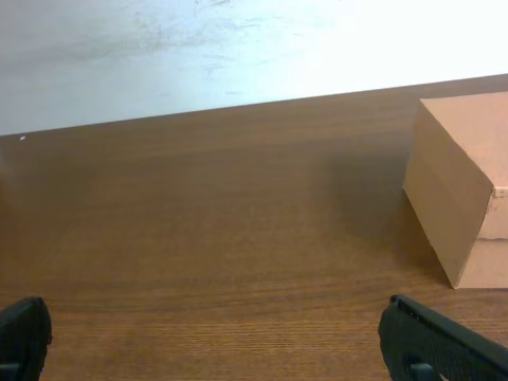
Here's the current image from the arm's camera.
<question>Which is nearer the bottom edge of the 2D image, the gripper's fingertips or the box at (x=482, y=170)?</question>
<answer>The gripper's fingertips are closer to the bottom edge than the box at (x=482, y=170).</answer>
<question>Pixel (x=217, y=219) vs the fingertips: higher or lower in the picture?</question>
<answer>In the picture, pixel (x=217, y=219) appears higher than the fingertips.</answer>
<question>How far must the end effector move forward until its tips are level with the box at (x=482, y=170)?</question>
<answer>13.0 centimetres ahead.</answer>
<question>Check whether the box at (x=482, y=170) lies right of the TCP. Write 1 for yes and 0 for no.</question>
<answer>1</answer>
